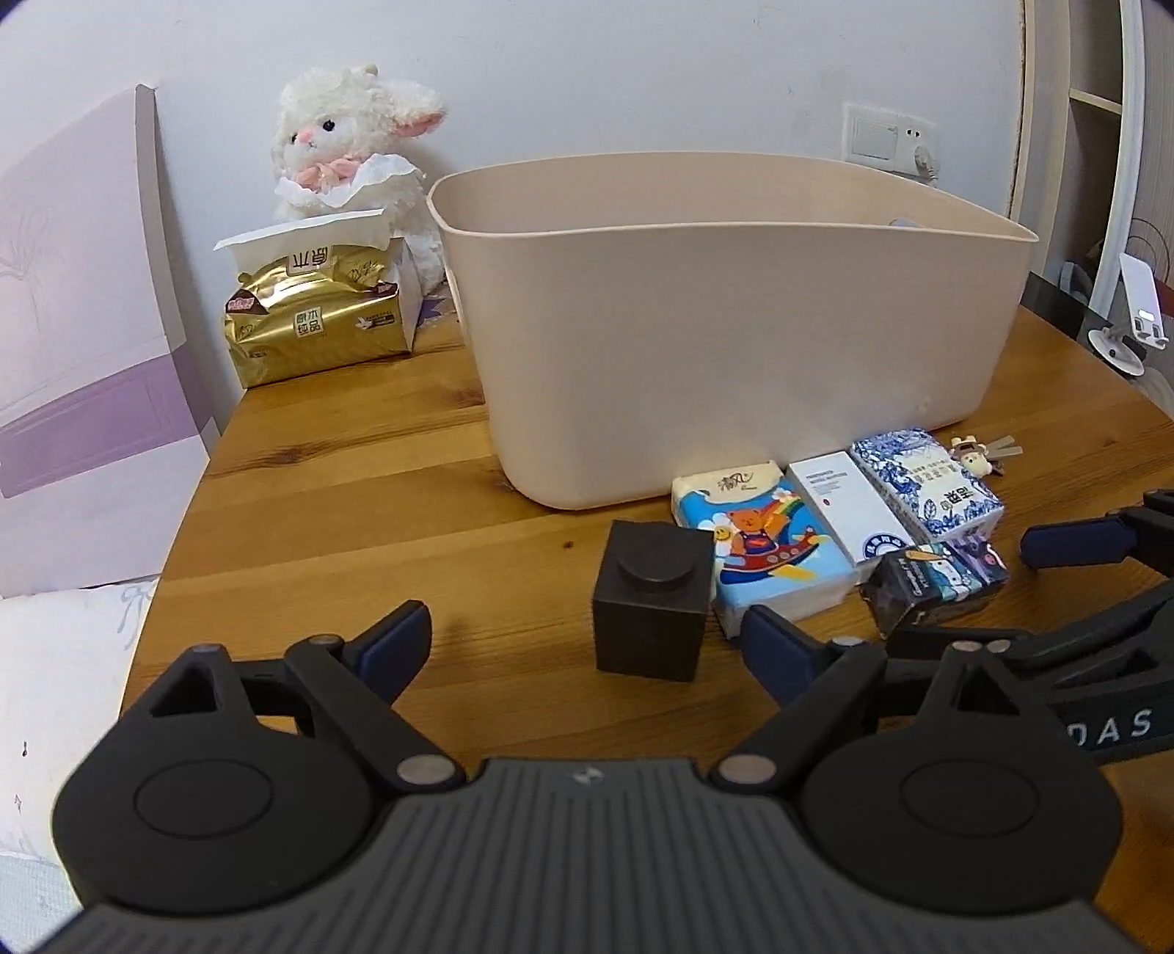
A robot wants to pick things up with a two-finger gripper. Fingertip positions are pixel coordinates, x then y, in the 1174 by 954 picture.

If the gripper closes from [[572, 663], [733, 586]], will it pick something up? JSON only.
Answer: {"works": true}

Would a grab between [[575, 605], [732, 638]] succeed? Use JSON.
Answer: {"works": true}

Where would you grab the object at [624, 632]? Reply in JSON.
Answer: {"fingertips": [[580, 616], [726, 622]]}

